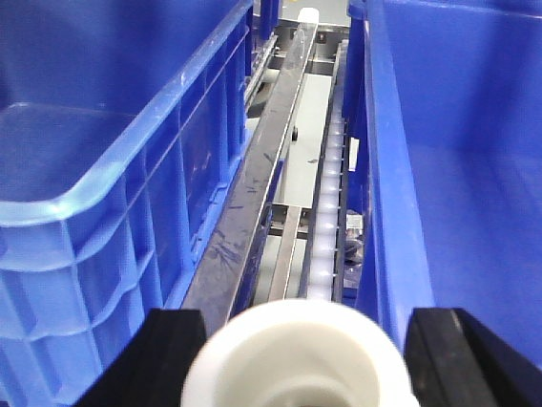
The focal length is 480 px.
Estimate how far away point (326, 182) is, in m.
0.57
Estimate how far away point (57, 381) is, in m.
0.27
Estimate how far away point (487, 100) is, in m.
0.55
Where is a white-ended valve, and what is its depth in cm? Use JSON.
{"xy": [302, 379], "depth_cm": 10.3}
